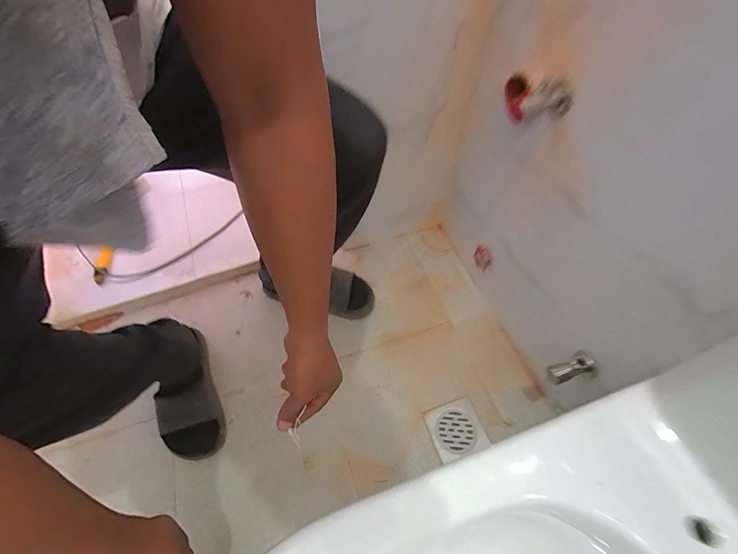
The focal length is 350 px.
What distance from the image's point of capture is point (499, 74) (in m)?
0.561

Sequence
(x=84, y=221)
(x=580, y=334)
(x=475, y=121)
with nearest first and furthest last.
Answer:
1. (x=84, y=221)
2. (x=580, y=334)
3. (x=475, y=121)

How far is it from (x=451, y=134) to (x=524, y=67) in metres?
0.259

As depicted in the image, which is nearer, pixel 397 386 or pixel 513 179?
pixel 513 179

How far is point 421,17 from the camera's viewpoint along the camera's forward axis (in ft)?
1.989

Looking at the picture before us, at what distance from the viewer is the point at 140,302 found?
0.802 metres

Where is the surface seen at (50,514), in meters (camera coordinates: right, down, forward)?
(-0.249, 0.185, 0.273)

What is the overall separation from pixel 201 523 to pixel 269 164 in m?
0.606

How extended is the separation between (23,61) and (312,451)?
2.181ft

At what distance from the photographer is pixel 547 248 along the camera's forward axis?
0.570 metres

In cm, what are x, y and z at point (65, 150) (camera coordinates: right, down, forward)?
(-12.7, -5.3, 14.6)

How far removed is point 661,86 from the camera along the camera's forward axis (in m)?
0.314

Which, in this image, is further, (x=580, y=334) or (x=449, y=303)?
(x=449, y=303)

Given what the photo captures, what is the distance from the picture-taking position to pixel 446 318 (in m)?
0.797

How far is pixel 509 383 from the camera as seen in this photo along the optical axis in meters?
0.701

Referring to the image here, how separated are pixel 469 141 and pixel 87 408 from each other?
789 mm

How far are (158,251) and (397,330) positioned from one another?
0.655 metres

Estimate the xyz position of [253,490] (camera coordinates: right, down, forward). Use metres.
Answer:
(-0.206, 0.379, 0.623)

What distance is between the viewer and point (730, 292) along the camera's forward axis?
1.090 feet

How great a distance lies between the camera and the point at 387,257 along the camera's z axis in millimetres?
900

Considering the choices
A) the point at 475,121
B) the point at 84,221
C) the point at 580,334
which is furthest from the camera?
the point at 475,121

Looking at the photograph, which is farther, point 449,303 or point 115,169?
point 449,303

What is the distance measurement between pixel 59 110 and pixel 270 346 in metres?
0.680
